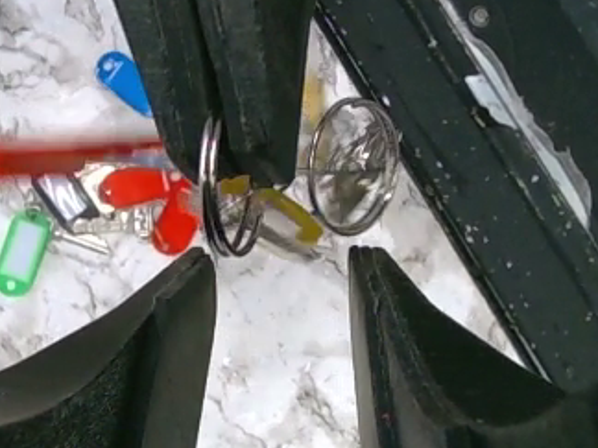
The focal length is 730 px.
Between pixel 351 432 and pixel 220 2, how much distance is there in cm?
34.9

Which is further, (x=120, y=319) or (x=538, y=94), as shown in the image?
(x=538, y=94)

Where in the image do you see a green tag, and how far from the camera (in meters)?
(15,257), 0.407 meters

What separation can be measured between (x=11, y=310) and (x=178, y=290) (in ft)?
1.068

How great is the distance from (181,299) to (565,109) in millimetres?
353

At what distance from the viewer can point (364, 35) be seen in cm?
41.6

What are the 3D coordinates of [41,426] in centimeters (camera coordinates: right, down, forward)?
(-2.1, 1.7, 6.2)

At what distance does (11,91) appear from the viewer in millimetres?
415

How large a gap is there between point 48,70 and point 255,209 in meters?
0.349

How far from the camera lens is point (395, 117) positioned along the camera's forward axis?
1.355ft

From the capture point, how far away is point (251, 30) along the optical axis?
0.087m

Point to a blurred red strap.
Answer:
(34, 157)

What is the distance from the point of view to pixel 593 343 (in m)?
0.405

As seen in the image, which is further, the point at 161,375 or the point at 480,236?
the point at 480,236

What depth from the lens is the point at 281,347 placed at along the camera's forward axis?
0.406 m

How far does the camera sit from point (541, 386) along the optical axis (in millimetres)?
80

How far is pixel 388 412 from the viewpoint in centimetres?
8.7

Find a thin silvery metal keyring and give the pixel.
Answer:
(213,218)

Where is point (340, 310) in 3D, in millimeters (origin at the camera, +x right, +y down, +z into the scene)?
(23, 48, 407)
